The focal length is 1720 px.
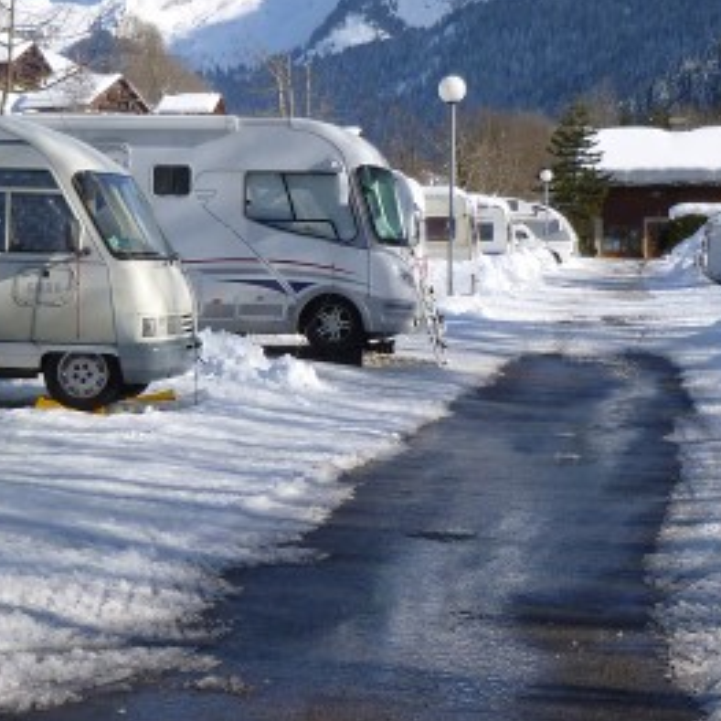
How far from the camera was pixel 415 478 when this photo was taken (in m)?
11.5

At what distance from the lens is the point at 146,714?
19.1 feet

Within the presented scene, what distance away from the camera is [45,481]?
10303 mm

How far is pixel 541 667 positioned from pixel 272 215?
13.6 m

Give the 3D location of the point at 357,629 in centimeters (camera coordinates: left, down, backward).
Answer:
(1, 111, -718)

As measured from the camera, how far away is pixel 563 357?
23180 millimetres

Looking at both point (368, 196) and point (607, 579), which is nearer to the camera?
point (607, 579)

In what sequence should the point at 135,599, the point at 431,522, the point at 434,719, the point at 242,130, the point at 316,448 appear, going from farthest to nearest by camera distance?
1. the point at 242,130
2. the point at 316,448
3. the point at 431,522
4. the point at 135,599
5. the point at 434,719

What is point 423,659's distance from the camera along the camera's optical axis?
6.72 meters

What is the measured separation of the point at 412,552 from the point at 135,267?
20.3 feet

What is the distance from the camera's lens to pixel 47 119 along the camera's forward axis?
19166 millimetres

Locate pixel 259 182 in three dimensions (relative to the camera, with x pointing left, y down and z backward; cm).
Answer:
(117, -205, -1968)

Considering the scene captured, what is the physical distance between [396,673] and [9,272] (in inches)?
348

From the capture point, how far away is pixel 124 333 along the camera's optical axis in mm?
14223

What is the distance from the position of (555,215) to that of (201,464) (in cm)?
6495

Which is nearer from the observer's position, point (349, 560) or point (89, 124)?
point (349, 560)

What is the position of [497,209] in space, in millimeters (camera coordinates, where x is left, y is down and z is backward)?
(-4603, -5094, -58202)

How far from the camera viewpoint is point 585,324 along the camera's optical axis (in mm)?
31056

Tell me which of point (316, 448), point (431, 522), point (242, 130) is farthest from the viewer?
point (242, 130)

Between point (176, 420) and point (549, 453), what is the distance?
9.52 feet

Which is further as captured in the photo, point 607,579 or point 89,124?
point 89,124

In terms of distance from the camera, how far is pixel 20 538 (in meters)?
8.47

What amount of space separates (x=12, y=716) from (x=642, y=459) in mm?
7747
